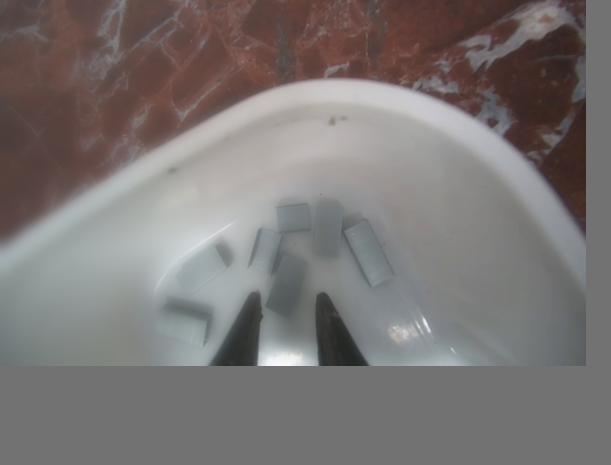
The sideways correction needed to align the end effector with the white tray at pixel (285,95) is 0.1 cm right.
